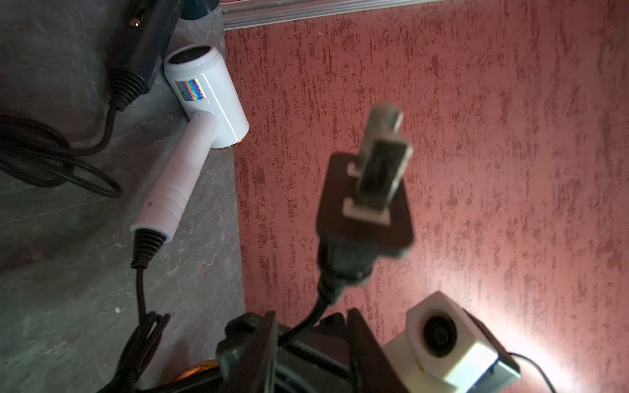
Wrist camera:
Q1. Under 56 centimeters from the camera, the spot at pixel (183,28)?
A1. yes

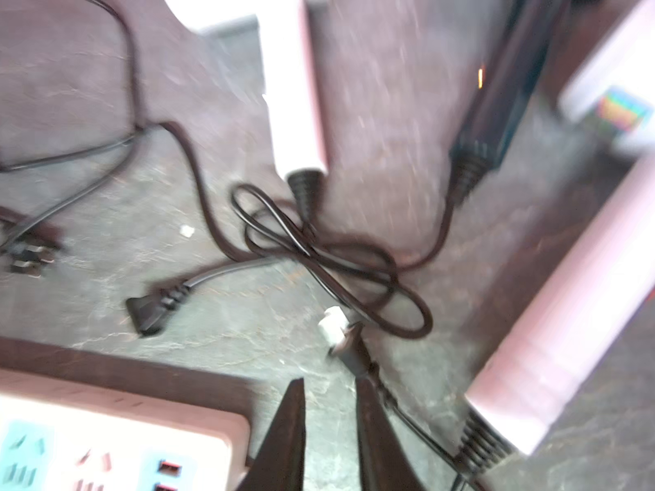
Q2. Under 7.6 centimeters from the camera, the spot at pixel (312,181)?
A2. no

